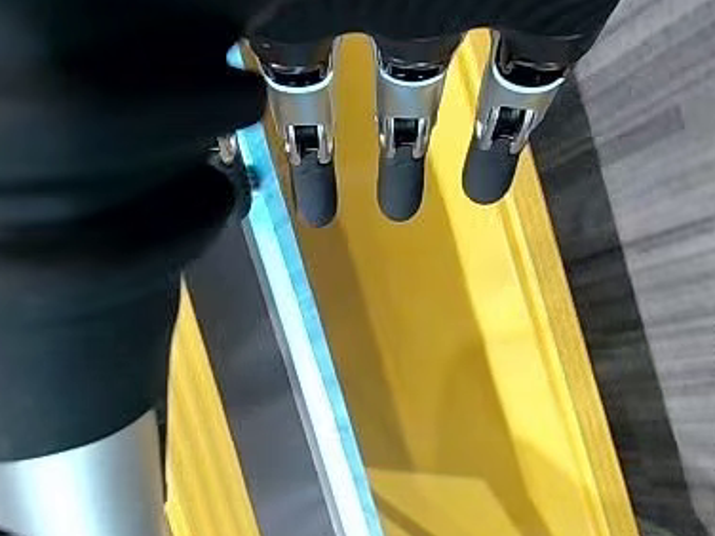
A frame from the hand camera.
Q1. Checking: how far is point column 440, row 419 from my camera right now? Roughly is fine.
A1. 632 mm

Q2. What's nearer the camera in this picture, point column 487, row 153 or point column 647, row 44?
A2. point column 487, row 153

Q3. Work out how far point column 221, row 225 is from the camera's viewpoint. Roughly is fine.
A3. 67 mm

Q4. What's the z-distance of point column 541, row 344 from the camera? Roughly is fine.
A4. 490 mm

